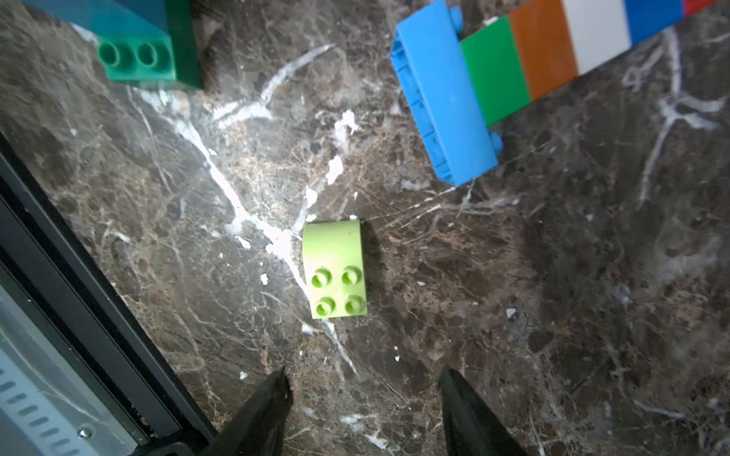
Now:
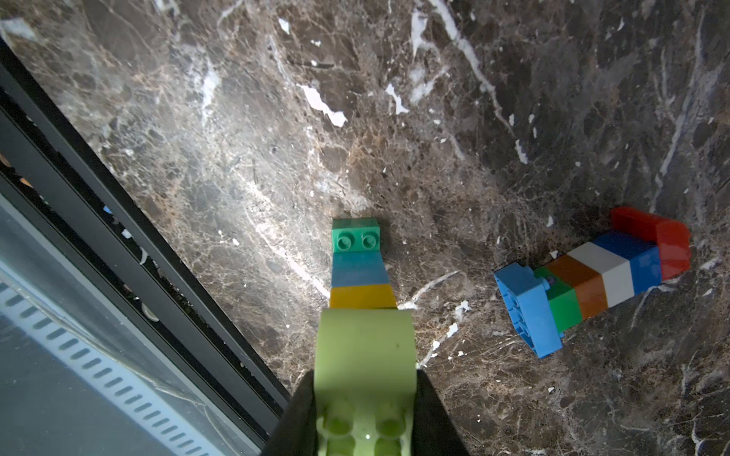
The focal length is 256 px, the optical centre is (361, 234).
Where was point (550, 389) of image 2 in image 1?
[509, 311]
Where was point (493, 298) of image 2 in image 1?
[395, 109]
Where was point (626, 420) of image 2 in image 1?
[643, 392]
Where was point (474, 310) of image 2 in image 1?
[366, 132]
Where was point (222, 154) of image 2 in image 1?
out of view
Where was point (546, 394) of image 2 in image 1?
[503, 320]
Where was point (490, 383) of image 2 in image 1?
[408, 286]
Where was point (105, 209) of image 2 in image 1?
out of view
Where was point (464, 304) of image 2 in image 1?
[349, 119]
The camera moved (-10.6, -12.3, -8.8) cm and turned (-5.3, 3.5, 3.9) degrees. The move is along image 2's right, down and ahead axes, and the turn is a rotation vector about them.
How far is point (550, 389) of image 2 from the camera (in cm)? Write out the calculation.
Match in image 1: (509, 311)
Lens distortion: small, but non-square pixels can throw off triangulation
Depth ≈ 26.1 cm
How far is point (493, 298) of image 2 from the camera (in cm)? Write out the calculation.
Match in image 1: (395, 109)
Lens distortion: small, but non-square pixels can throw off triangulation
Depth ≈ 21.6 cm
